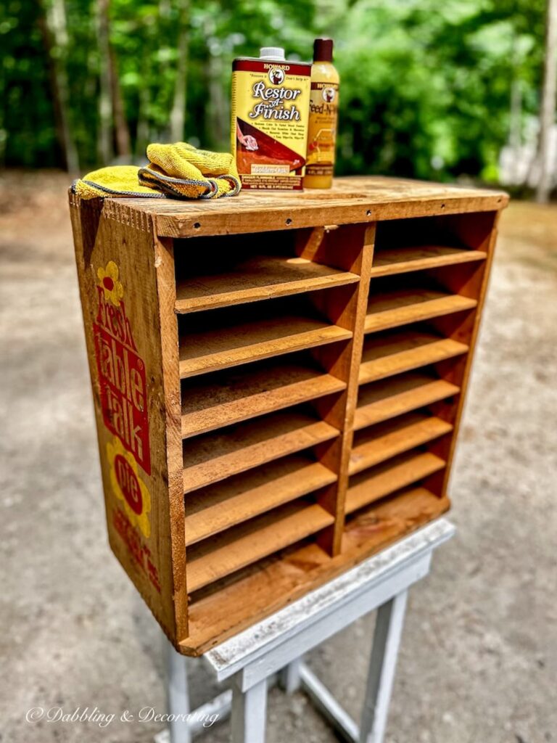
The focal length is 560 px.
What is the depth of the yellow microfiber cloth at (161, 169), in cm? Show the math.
Opposite edges: (72, 182), (241, 185)
Physical span ≈ 29.6 cm
Span in the image = √((241 − 72)² + (185 − 182)²) = 169 px
Depth = focal length × physical span / span in the image = 560 × 29.6 / 169 = 98.1 cm
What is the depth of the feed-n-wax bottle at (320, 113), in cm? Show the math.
Opposite edges: (328, 38), (318, 188)
Physical span ≈ 31.9 cm
Span in the image = √((328 − 318)² + (188 − 38)²) = 150 px
Depth = focal length × physical span / span in the image = 560 × 31.9 / 150 = 119.1 cm
